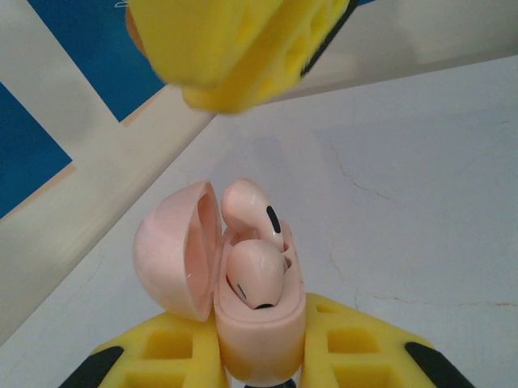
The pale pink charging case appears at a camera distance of seven centimetres.
